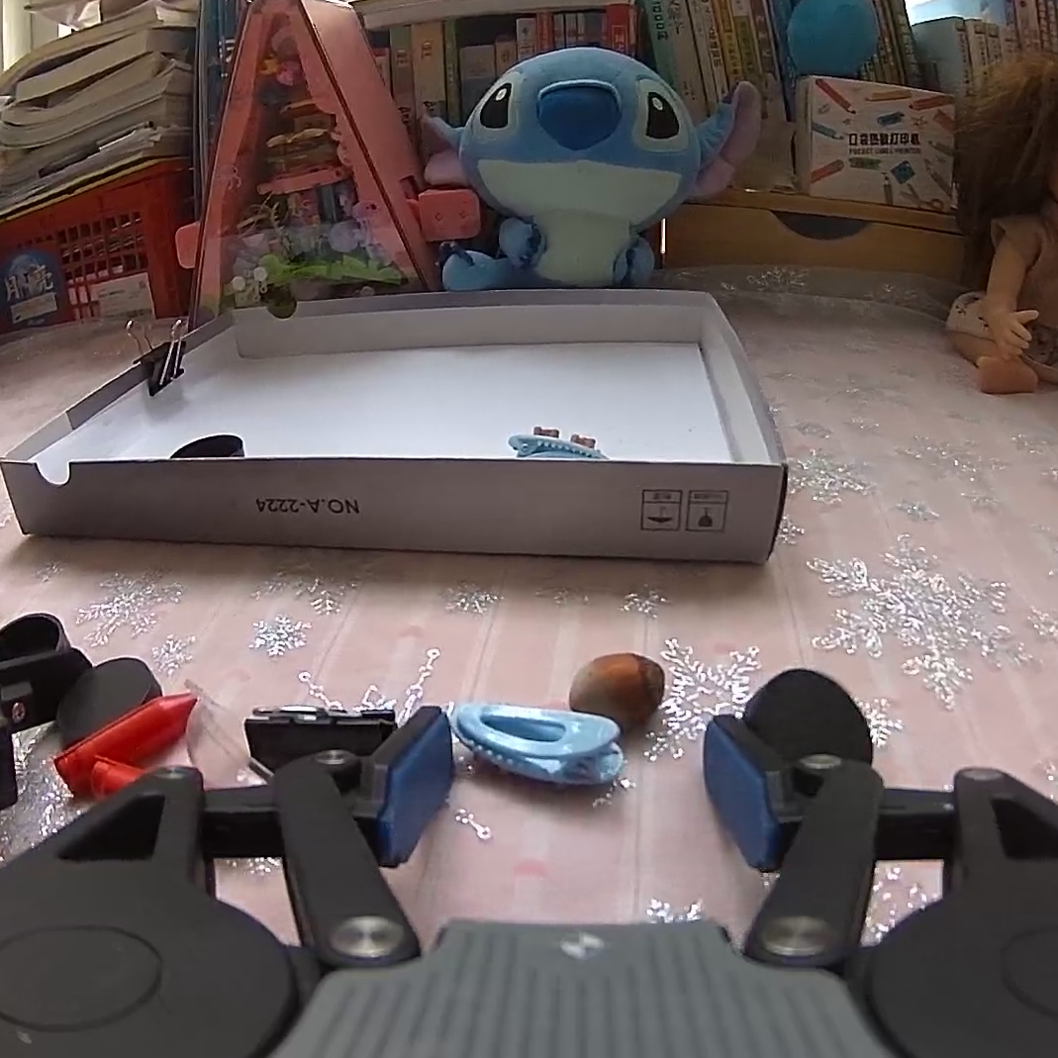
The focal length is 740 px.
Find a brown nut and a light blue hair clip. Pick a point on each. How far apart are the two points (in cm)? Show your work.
Brown nut: pixel (615, 682), depth ≈ 17.5 cm
Light blue hair clip: pixel (538, 741), depth ≈ 15.7 cm
Offset in the image plane ≈ 2.0 cm
Depth offset = 17.5 - 15.7 = 1.8 cm
Distance = √(offset in the image plane² + depth offset²) = √(2.0² + 1.8²) = 2.7 cm
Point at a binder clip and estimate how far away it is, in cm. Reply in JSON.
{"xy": [161, 352], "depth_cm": 34.6}
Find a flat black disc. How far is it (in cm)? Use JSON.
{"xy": [806, 716], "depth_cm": 15.8}
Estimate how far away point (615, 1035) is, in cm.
4.5
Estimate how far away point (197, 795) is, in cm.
7.9
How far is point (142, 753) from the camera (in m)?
0.16
